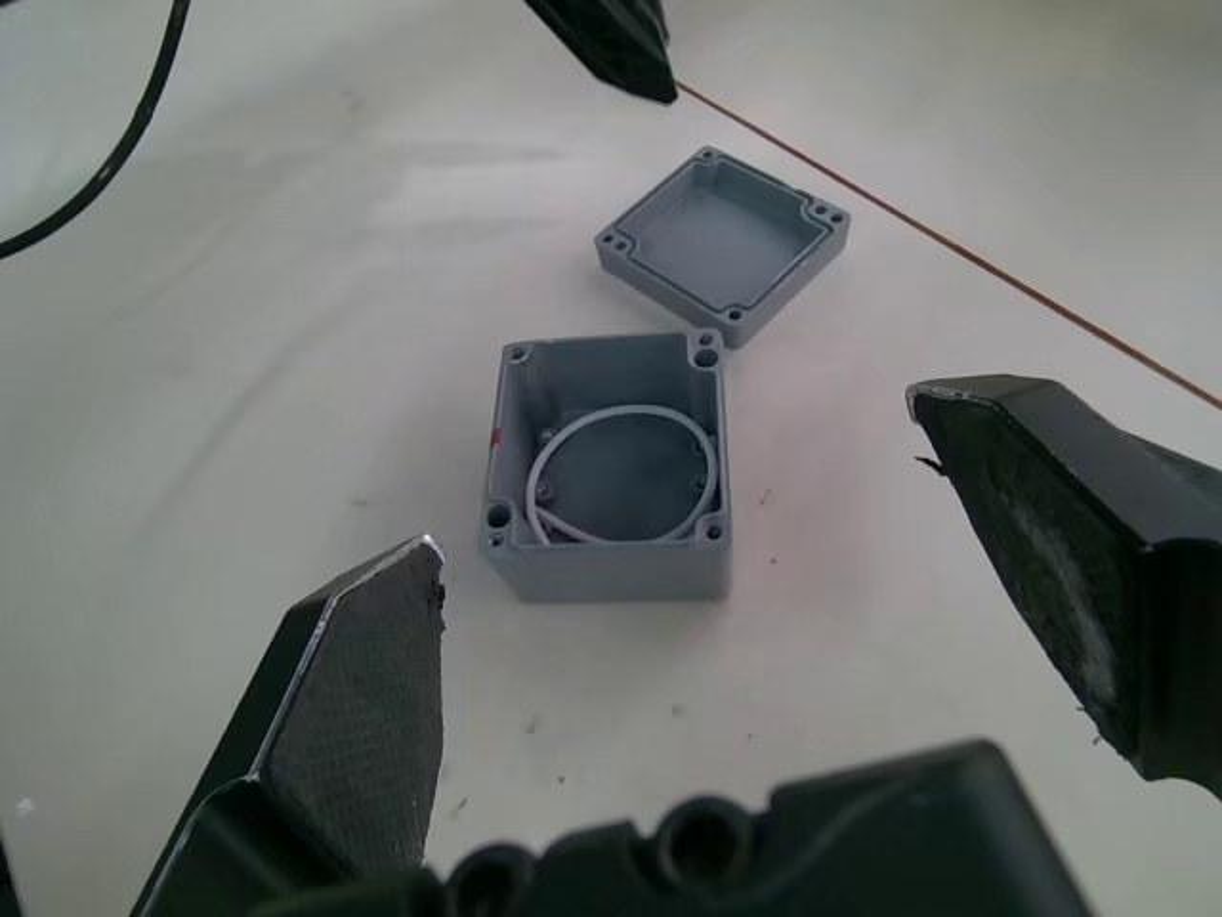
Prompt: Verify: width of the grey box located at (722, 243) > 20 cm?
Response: No.

